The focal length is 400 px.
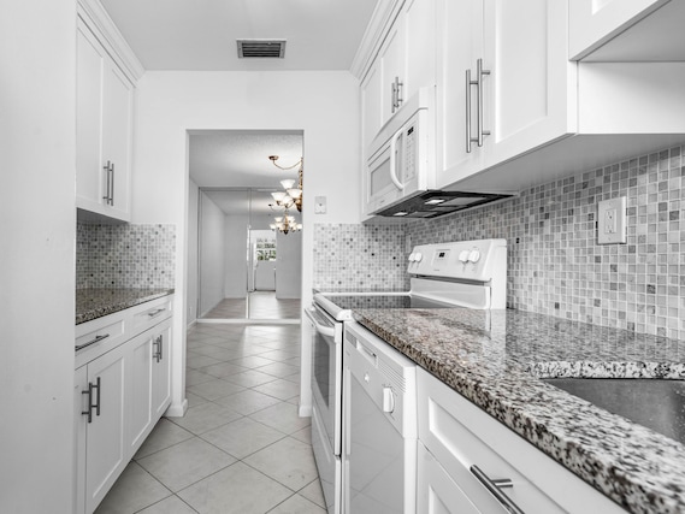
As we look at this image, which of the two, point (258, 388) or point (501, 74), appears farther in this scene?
point (258, 388)

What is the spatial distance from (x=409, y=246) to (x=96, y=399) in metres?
1.96

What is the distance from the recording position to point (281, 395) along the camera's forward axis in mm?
3113

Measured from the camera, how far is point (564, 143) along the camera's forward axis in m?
0.92

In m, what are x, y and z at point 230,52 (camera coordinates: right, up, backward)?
(-0.70, 1.27, -2.49)

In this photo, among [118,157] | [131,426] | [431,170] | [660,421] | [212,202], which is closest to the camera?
[660,421]

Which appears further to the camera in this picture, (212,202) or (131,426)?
(212,202)

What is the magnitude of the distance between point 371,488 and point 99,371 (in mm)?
1156

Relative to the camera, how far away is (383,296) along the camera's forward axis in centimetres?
211

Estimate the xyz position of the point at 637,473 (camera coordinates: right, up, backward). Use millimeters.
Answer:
(249, -183, -346)

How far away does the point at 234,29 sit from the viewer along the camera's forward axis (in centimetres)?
225

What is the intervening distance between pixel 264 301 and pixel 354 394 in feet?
24.4

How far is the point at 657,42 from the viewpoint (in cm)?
75

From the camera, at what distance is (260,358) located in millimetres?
4266

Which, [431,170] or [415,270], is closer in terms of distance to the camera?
[431,170]

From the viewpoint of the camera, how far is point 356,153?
9.10 ft

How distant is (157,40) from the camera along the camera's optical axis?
235 cm

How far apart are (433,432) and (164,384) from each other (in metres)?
2.23

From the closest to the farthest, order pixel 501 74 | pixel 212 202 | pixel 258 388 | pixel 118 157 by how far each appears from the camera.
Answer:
pixel 501 74, pixel 118 157, pixel 258 388, pixel 212 202

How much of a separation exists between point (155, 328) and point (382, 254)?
150 cm

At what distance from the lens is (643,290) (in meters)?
1.02

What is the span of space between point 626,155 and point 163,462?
2.36 m

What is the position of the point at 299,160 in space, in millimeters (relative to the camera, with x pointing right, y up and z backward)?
(-598, 1319, -5492)
